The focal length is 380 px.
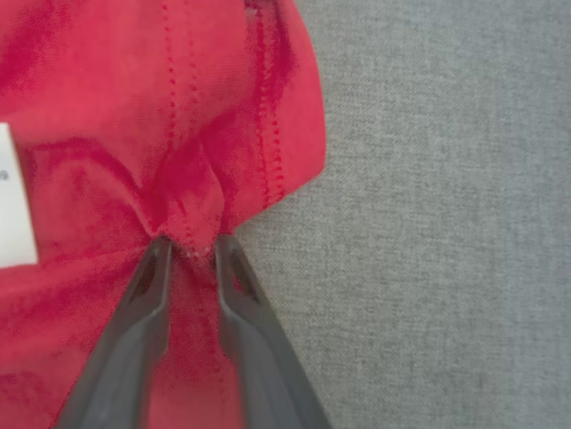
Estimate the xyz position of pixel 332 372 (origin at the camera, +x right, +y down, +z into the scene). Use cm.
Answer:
(1.4, 4.6, 11.1)

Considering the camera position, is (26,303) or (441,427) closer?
(26,303)

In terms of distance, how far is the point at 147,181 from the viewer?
0.09m

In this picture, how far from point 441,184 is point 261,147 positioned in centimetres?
5.9

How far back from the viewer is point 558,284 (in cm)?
13.0

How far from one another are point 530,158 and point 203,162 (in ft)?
0.34

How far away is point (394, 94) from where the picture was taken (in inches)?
5.13

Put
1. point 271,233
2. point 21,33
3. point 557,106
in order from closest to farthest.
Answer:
point 21,33
point 271,233
point 557,106

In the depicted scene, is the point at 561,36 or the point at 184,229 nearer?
the point at 184,229

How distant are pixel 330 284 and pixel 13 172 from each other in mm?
90

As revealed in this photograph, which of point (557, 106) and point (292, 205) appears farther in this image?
point (557, 106)

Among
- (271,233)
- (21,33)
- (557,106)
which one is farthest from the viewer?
(557,106)

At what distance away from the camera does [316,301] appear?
113mm

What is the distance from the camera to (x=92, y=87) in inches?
3.37

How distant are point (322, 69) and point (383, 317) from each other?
0.260ft

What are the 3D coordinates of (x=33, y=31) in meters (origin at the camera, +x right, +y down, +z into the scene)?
(-0.060, -0.045, 0.082)

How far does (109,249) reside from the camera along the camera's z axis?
0.09 m

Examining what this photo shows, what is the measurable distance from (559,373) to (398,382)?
0.169ft

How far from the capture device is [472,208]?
0.13 metres

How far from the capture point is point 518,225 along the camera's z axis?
131mm

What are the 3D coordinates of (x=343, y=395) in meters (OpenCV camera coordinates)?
(0.017, 0.052, 0.111)

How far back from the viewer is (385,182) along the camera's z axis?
0.12m

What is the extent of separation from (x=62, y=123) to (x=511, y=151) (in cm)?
13.4
